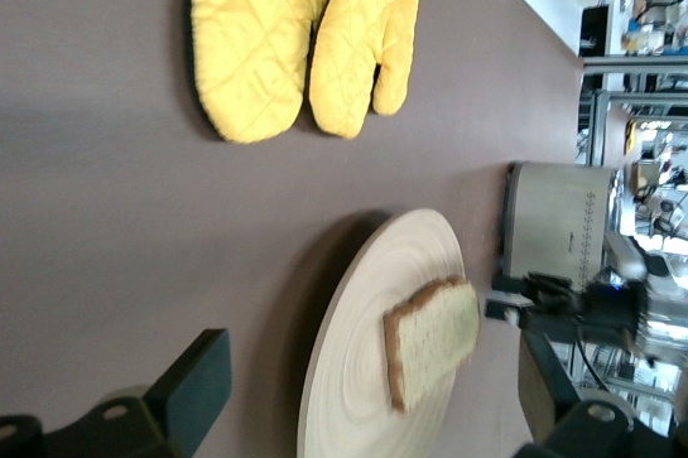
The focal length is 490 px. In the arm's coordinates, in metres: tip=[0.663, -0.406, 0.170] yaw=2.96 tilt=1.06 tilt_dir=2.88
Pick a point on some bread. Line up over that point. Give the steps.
Bread: pixel (431, 329)
Spot straight below the gripper: (91, 277)
Error right in the image ≈ 0.298 m
Error up in the image ≈ -0.152 m
Image right, in the arm's axes = (cos(yaw), sin(yaw)) = (cos(2.96), sin(2.96)) = (-0.984, 0.181)
Image up, in the arm's axes = (-sin(yaw), cos(yaw)) = (-0.181, -0.984)
Move = error right * image right + error up * image up = 0.298 * (-0.984, 0.181) + (-0.152) * (-0.181, -0.984) = (-0.266, 0.204) m
Goal = tip + move = (0.663, -0.406) + (-0.266, 0.204) = (0.397, -0.202) m
Length of the move = sqrt((-0.266)^2 + 0.204^2) = 0.335 m
Already lined up (within 0.02 m)? 0.335 >= 0.02, so no
